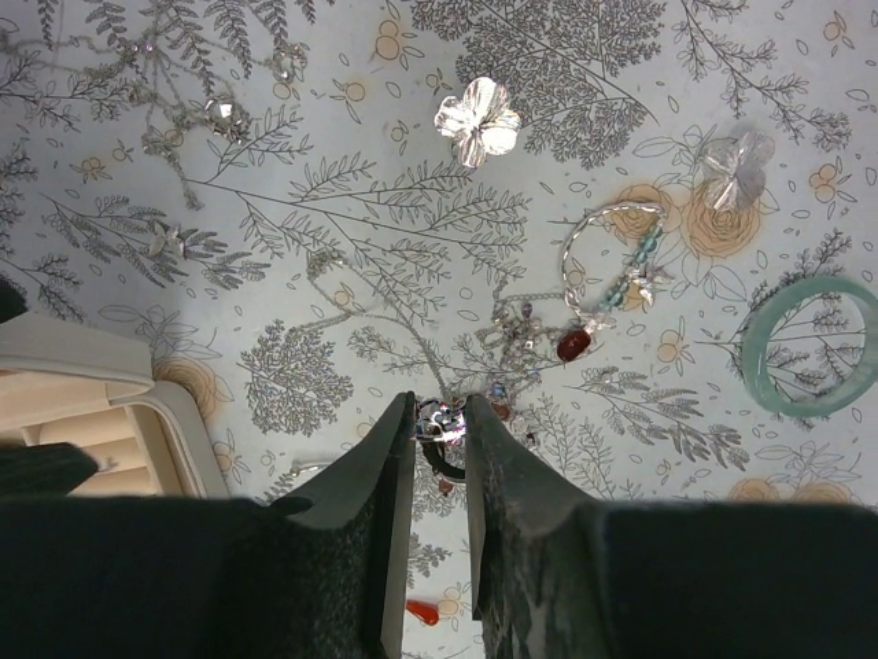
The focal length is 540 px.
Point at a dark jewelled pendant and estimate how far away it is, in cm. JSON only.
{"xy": [574, 343], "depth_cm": 27.2}
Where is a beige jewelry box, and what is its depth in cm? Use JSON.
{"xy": [124, 431], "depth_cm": 26.3}
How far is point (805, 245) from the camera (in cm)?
26.7
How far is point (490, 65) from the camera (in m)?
0.244
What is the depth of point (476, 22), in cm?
24.0
